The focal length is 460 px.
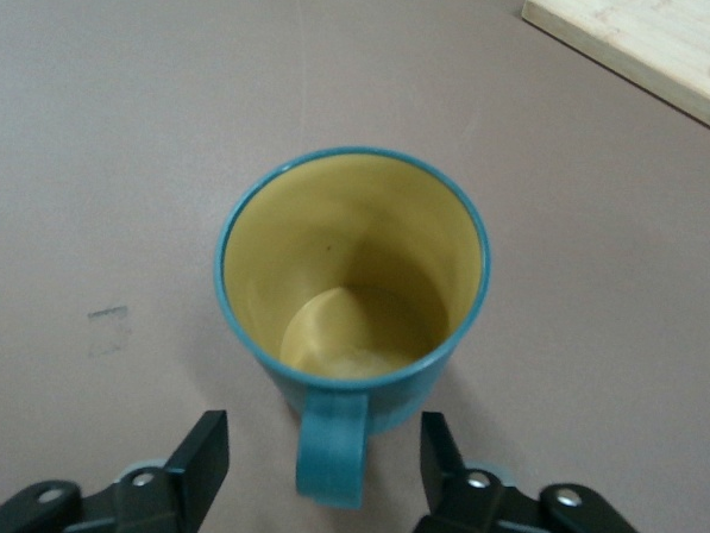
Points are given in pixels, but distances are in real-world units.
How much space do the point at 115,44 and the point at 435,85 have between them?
9.47 inches

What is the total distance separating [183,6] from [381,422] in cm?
36.4

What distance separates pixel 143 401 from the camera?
210 millimetres

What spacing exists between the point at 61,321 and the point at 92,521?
0.159 meters

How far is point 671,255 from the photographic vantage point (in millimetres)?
245

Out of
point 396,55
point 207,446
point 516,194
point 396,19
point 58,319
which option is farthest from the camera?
point 396,19

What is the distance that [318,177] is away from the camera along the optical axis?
0.161 m

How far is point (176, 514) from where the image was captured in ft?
0.300

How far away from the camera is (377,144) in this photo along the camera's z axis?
11.35 inches

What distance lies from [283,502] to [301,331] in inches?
2.95

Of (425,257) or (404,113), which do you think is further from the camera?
(404,113)

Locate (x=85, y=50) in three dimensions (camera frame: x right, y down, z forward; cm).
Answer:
(-20.2, -16.1, 34.2)

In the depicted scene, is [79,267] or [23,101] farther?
[23,101]

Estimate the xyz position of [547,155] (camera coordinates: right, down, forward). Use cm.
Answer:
(11.7, -6.8, 28.2)

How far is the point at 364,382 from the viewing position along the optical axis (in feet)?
0.380

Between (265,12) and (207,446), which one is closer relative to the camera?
(207,446)

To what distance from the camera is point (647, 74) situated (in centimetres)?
30.4

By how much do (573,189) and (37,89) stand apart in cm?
36.2

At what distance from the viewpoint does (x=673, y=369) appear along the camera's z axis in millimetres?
214

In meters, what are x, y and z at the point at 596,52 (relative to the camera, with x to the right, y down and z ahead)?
(0.168, -0.149, 0.322)

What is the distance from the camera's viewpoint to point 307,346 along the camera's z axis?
0.219 metres

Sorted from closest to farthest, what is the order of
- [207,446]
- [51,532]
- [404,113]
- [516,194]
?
[51,532]
[207,446]
[516,194]
[404,113]

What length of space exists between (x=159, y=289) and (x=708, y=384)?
0.269 metres
